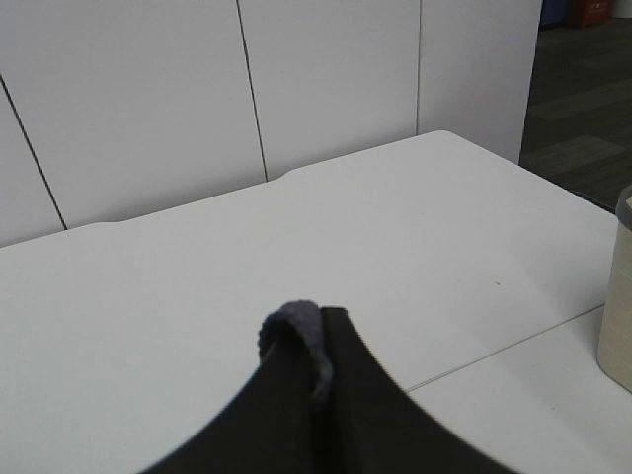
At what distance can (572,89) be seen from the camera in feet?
10.631

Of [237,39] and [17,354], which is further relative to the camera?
[237,39]

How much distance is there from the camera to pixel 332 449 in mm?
88

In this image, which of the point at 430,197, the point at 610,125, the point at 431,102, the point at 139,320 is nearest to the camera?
the point at 139,320

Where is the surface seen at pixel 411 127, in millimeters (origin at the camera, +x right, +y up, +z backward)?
(237, 213, -1190)

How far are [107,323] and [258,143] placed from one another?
0.480 m

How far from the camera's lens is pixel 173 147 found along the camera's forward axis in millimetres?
953

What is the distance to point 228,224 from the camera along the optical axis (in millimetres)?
890

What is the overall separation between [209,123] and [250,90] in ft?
0.340

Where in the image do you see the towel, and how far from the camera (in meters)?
[297,326], 0.102 meters

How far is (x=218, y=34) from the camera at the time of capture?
889mm

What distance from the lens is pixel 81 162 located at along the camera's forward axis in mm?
898

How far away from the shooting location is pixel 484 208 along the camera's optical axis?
0.852 metres

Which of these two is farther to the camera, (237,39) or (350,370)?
(237,39)

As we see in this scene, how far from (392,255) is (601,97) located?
2958 millimetres

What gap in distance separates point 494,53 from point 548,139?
1676mm

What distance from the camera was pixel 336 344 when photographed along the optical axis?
0.317 feet

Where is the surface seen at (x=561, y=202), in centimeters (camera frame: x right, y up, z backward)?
(42.4, 2.1, -84.4)

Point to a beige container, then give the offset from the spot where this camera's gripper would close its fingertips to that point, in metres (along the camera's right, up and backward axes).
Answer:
(618, 296), offset (0.302, -0.049, -0.367)
